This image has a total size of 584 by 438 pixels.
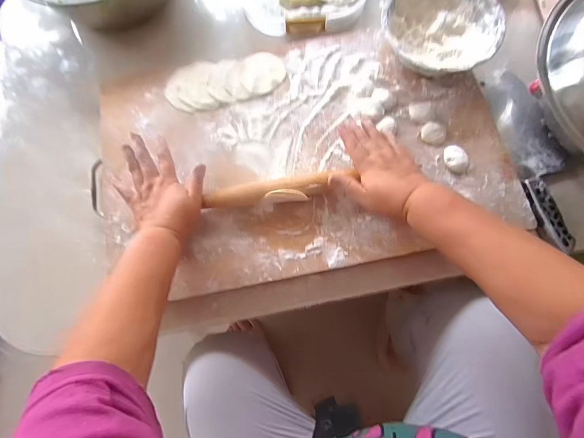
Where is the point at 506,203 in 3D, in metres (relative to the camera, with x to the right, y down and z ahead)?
(0.285, -0.021, 0.416)

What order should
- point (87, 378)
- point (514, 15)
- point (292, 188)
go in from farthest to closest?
point (514, 15)
point (292, 188)
point (87, 378)

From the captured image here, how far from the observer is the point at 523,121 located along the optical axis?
1.532 feet

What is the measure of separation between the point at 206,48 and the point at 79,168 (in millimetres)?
279

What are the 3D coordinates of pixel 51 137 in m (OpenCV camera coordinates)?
(-0.378, -0.129, 0.492)

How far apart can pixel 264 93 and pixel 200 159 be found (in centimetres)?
14.0

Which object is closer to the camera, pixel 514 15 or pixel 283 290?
pixel 283 290

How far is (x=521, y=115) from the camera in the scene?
472mm

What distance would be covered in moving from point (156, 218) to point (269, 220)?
0.14 meters

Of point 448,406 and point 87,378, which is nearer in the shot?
point 87,378

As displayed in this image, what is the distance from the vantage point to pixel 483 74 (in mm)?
482

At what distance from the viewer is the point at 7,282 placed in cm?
42.7

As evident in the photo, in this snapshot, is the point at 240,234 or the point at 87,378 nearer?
the point at 87,378

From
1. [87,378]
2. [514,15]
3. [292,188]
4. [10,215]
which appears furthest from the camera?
[514,15]

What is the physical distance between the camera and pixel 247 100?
1.553 feet

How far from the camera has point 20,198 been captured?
18.29 inches

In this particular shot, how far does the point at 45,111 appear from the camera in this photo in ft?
1.65

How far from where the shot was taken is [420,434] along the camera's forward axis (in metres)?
0.24

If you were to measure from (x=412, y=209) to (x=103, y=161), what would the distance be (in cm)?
42.4

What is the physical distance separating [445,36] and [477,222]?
31.0cm

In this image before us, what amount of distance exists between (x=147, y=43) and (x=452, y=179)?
0.53m

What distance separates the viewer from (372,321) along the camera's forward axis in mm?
801

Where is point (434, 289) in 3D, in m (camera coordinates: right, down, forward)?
(0.335, 0.165, 0.737)
